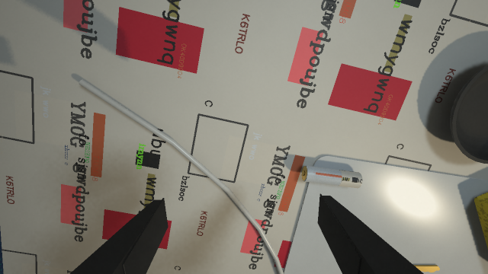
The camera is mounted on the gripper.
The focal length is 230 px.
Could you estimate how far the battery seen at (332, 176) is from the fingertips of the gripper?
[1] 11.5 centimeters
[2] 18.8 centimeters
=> 1
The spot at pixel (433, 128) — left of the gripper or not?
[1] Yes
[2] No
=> 2
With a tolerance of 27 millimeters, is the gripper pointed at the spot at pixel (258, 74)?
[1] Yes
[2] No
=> 2
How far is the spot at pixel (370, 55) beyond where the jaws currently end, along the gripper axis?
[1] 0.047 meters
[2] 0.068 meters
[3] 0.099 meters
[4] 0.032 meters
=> 3
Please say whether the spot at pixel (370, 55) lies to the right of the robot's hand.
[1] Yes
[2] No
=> 1
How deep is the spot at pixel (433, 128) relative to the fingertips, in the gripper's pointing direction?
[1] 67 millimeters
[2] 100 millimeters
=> 2
